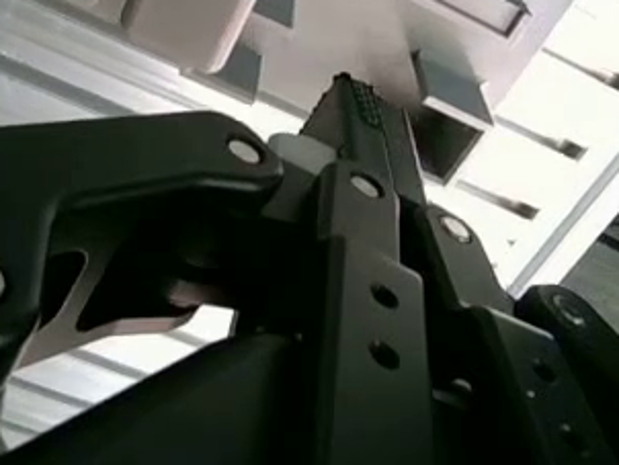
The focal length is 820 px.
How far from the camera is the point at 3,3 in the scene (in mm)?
349

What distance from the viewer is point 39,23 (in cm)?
35.5

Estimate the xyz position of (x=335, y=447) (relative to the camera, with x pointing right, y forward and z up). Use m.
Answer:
(0.002, 0.072, -0.019)

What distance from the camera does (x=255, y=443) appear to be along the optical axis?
78 millimetres

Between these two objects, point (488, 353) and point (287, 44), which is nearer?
point (488, 353)

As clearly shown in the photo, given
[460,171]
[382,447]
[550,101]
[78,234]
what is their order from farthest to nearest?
[550,101] → [460,171] → [78,234] → [382,447]

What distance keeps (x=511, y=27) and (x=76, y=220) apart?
0.924 ft

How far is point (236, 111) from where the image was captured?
0.381 metres

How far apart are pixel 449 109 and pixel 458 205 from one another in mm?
92

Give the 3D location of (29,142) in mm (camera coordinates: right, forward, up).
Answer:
(-33, 96, 11)

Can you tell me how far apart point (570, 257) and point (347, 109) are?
30.9 centimetres

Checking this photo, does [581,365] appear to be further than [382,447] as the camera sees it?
Yes

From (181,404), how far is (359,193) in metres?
0.052

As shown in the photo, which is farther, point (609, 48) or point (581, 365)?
point (609, 48)

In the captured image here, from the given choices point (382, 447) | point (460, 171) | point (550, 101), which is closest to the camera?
point (382, 447)

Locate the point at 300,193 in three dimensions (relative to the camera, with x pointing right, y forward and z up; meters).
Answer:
(-0.001, 0.124, 0.006)

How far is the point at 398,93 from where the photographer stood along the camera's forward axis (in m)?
0.368

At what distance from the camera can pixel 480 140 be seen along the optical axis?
13.30 inches

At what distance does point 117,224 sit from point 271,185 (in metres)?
0.024

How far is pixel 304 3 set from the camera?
34.2cm

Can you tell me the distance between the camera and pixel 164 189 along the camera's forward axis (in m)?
0.102

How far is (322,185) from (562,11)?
0.862 ft

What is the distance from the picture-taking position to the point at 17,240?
8.2cm
